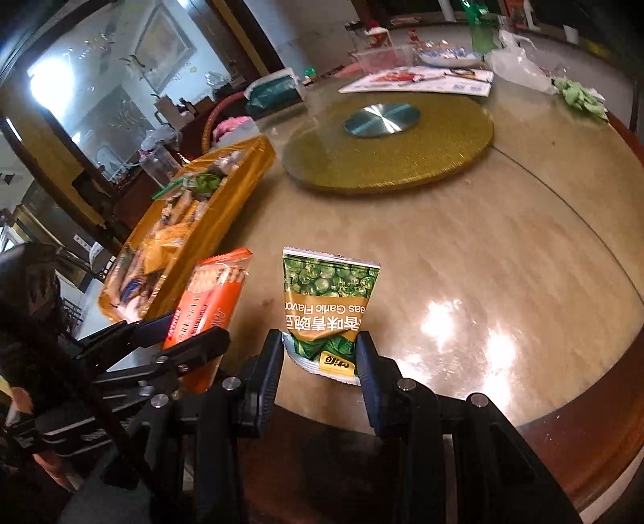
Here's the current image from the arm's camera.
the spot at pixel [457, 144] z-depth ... 22.3 centimeters
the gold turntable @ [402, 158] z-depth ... 24.3 centimeters
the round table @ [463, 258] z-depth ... 17.6 centimeters
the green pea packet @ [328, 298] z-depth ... 11.7 centimeters
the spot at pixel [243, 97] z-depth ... 124.7 centimeters
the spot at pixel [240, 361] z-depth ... 20.6 centimeters
